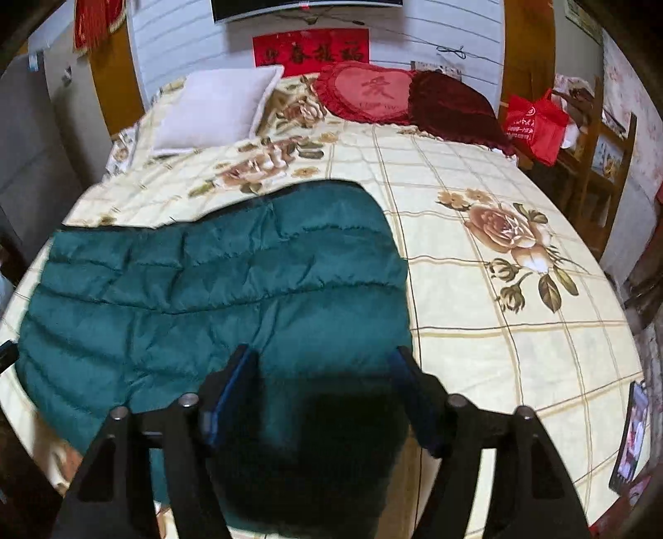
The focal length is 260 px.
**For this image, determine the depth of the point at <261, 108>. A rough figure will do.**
68 centimeters

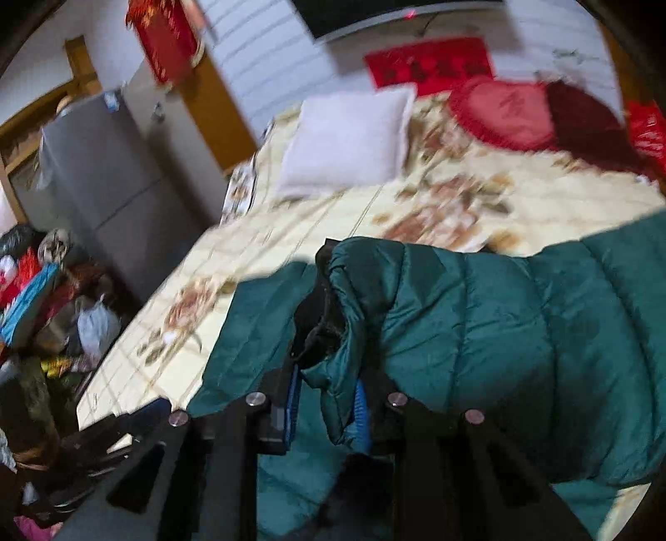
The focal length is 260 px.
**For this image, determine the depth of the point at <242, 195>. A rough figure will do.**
92 centimeters

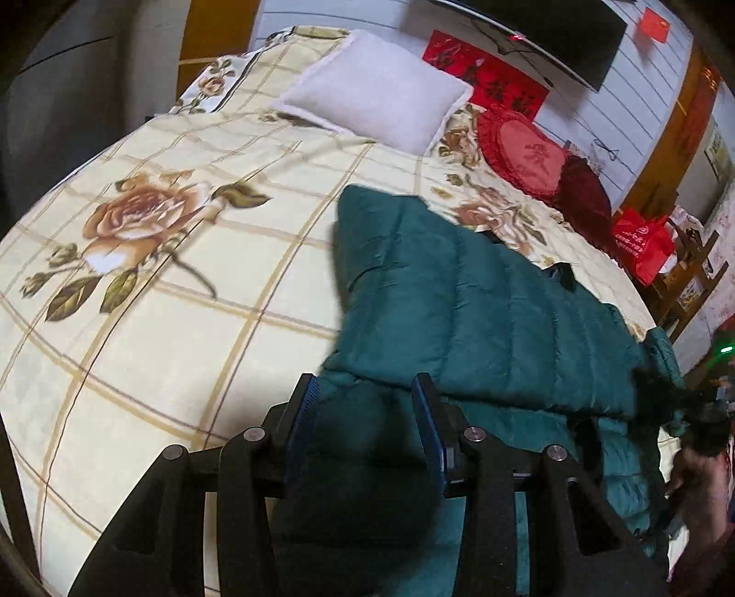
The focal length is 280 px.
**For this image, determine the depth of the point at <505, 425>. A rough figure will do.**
15 centimeters

